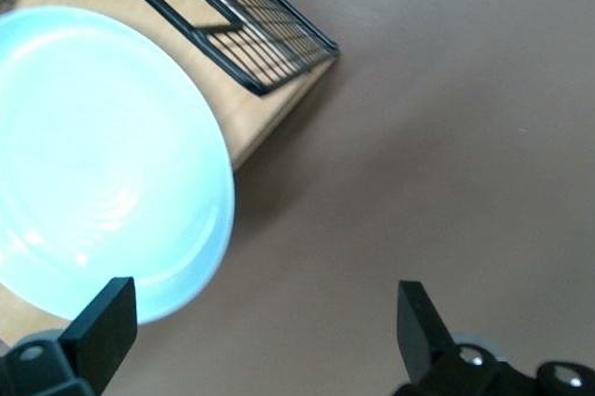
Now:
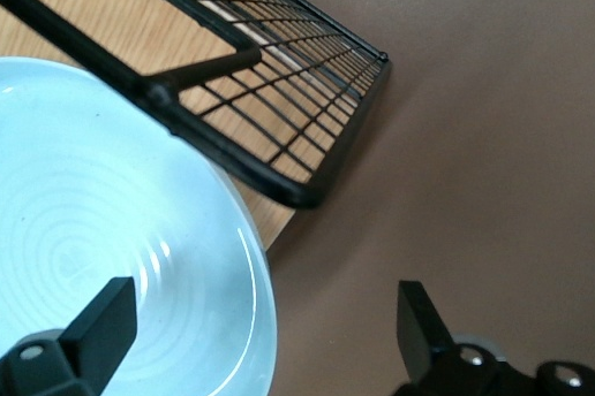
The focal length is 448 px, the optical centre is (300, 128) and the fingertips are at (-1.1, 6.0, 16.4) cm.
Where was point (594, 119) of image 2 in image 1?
[485, 111]
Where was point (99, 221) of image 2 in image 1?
[114, 133]
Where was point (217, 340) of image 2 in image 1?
[193, 216]
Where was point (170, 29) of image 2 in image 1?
[183, 3]
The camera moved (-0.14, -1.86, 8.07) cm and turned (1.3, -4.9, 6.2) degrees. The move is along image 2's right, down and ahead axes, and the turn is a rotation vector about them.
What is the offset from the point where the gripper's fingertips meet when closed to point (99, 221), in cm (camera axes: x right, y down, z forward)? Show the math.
Match in image 1: (114, 133)
Lens distortion: small
With the camera's turn undone = (114, 133) rotated by (-1.3, 4.9, -6.2) degrees = (159, 160)
Parallax in y = 160 - 221 = -61 px
Pixels from centre = 160 - 128 = 32 px
Depth = (focal length × move down - pixels from centre × move ahead) / parallax = (448 × (-1.86) - 32 × 8.07) / (-61) = (-833.28 - 258.24) / (-61) = -1091.52 / (-61) = 17.9 cm
Right of the camera = (x - centre x) × depth / focal length = (99 - 300) × 17.9 / 448 = -8.0 cm
Down from the camera = (y - centre y) × depth / focal length = (221 - 128) × 17.9 / 448 = 3.7 cm
From the fingertips = (right, down, depth) - fingertips = (-8.0, 3.7, 17.9) - (-1.1, 6.0, 16.4) = (-6.9, -2.3, 1.5) cm
Between the fingers? no
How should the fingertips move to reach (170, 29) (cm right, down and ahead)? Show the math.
Match in image 1: (183, 3)
Lens distortion: small
With the camera's turn undone = (183, 3) rotated by (-1.3, 4.9, -6.2) degrees = (212, 27)
Parallax in x = 212 - 170 = 42 px
Pixels from centre = 212 - 300 = -88 px
Depth = (focal length × move right - pixels from centre × move ahead) / parallax = (448 × (-0.14) - (-88) × 8.07) / 42 = (-62.72 - (-710.16)) / 42 = 647.44 / 42 = 15.4 cm
Right of the camera = (x - centre x) × depth / focal length = (170 - 300) × 15.4 / 448 = -4.5 cm
Down from the camera = (y - centre y) × depth / focal length = (29 - 128) × 15.4 / 448 = -3.4 cm
From the fingertips = (right, down, depth) - fingertips = (-4.5, -3.4, 15.4) - (-1.1, 6.0, 16.4) = (-3.4, -9.4, -1.0) cm
Between the fingers? no
